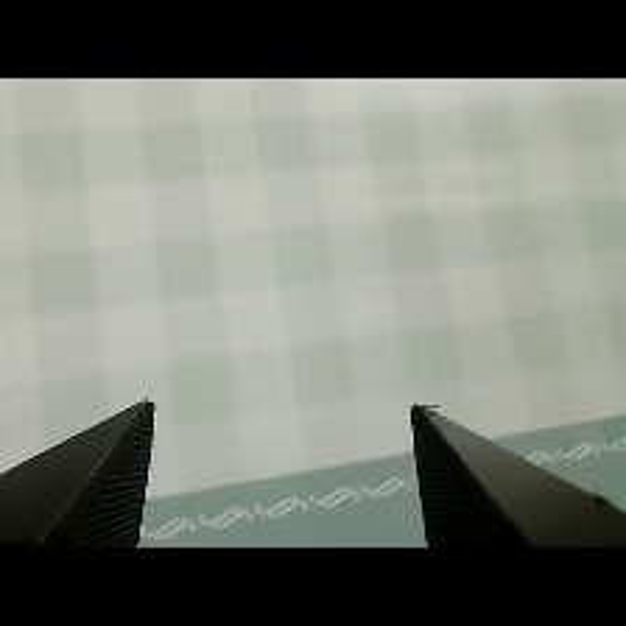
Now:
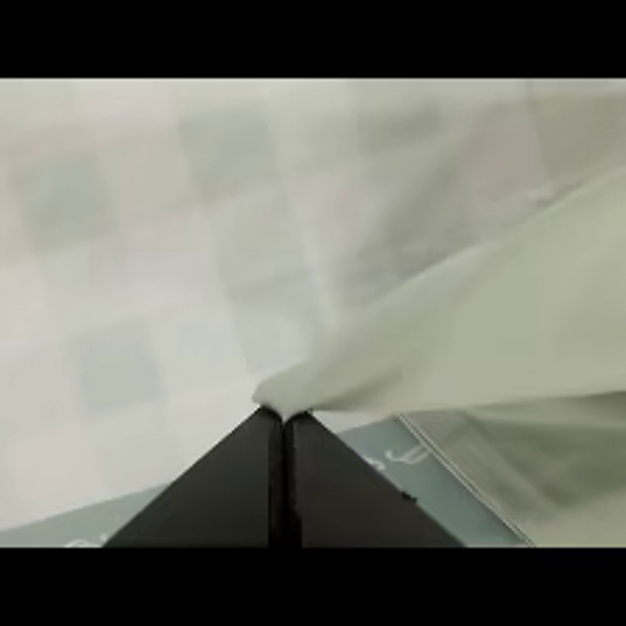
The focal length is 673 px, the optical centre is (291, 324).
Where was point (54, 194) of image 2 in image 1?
out of view
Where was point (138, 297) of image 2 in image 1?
out of view
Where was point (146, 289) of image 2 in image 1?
out of view
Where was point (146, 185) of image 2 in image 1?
out of view
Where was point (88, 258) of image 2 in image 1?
out of view
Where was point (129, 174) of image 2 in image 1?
out of view
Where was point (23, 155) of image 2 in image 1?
out of view
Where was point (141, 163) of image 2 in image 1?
out of view
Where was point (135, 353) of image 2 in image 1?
out of view
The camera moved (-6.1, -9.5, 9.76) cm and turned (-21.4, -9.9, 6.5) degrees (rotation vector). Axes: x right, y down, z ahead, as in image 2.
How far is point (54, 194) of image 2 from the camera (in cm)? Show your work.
Match in image 1: out of view, so can't triangulate
Estimated depth ≈ 31.0 cm
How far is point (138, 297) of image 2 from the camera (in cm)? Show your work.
Match in image 1: out of view, so can't triangulate
Estimated depth ≈ 31.4 cm
